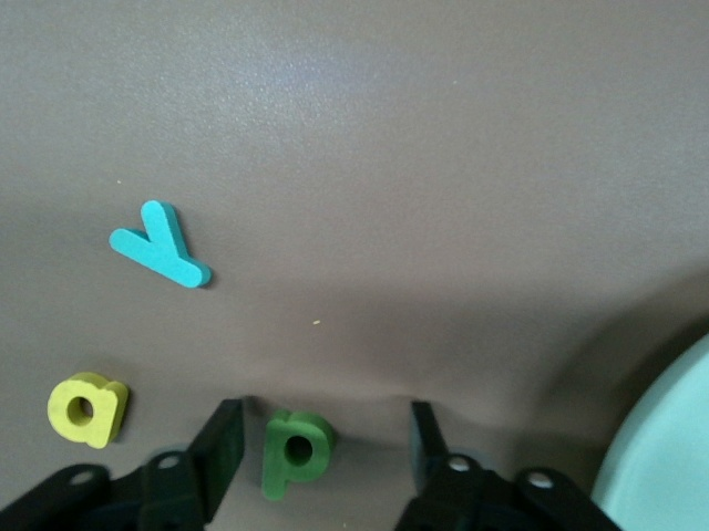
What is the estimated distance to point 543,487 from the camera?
0.101 metres

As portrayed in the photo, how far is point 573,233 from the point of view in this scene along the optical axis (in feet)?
0.477

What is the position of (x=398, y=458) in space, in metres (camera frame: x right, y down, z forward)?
(0.015, 0.072, 0.159)

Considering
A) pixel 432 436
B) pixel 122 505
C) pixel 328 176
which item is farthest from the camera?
pixel 328 176

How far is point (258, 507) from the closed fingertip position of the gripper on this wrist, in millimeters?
44

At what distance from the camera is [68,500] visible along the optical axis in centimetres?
9.8

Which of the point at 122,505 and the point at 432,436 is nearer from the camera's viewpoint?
the point at 122,505

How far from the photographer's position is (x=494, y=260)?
0.487 feet

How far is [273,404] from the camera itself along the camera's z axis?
16.0 cm

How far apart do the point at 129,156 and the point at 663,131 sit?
0.599 feet

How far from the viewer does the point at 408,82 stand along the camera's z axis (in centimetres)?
14.3

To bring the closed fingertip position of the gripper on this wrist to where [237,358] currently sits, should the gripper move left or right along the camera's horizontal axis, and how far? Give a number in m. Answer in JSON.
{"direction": "left", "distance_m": 0.033}

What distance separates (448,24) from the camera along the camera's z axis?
140 mm

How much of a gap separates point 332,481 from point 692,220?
15.7 cm

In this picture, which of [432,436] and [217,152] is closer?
[432,436]

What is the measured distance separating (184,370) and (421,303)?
0.092 metres

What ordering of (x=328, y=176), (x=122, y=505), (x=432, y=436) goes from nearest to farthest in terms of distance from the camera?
(x=122, y=505) → (x=432, y=436) → (x=328, y=176)

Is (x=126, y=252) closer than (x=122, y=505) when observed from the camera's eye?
No

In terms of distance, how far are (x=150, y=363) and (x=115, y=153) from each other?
0.078m

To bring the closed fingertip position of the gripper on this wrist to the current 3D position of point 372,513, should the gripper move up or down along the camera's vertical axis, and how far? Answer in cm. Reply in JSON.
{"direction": "down", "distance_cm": 3.5}

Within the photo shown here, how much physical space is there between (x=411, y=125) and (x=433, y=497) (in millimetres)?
111

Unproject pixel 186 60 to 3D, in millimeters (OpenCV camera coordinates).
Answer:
(-59, -71, 146)

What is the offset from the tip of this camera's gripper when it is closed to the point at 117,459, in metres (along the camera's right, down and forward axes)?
(-0.083, 0.016, 0.003)

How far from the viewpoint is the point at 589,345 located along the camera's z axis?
0.489 feet

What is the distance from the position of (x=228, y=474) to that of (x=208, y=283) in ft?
0.213

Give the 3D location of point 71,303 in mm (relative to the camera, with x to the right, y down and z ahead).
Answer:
(-107, 14, 160)

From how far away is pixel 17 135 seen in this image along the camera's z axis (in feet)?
0.502
